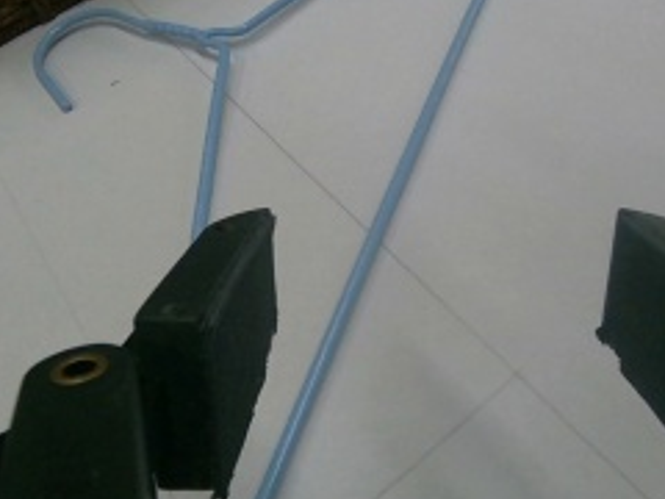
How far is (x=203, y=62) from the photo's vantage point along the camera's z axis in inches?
10.61

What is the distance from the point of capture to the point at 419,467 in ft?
0.516

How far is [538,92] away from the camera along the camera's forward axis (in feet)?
0.722

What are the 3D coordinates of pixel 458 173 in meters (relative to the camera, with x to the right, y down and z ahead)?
(0.044, -0.027, 0.207)

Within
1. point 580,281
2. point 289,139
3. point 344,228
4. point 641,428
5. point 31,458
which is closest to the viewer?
point 31,458

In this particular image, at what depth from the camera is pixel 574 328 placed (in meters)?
0.168

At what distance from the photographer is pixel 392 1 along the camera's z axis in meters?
0.268

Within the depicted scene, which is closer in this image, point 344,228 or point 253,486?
point 253,486

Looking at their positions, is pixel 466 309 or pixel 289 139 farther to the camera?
pixel 289 139

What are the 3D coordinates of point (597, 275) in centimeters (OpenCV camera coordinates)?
(8.0, 0.8, 17.5)

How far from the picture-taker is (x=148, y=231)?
0.222 metres

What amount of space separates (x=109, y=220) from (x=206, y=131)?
0.050 metres

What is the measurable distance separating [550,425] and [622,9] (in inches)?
7.01

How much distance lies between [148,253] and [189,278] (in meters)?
0.143

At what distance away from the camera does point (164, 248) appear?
0.708 feet

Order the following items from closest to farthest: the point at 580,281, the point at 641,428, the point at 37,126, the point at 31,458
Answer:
the point at 31,458, the point at 641,428, the point at 580,281, the point at 37,126

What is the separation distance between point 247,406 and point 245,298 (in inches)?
0.61

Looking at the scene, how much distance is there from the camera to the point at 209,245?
0.296 ft

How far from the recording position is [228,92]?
0.838 ft

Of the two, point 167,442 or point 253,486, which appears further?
point 253,486

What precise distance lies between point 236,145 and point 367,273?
8.1 cm

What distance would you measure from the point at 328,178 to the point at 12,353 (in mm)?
118

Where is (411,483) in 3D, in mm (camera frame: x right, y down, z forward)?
(21, 60, 156)
